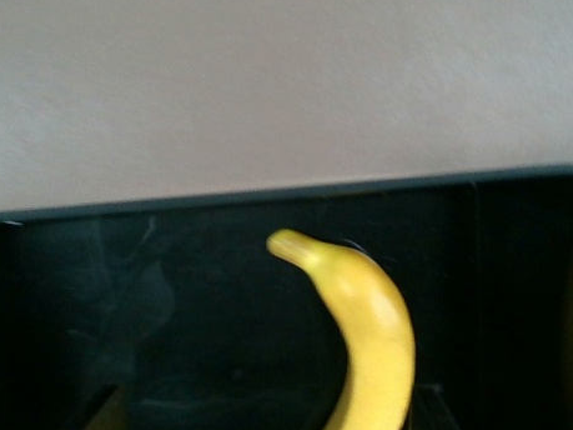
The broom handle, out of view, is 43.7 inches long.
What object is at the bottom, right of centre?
Banana

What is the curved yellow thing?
Banana

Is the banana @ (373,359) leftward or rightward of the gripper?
The banana @ (373,359) lies to the gripper's right.

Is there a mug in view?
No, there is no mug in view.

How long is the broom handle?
43.7 inches

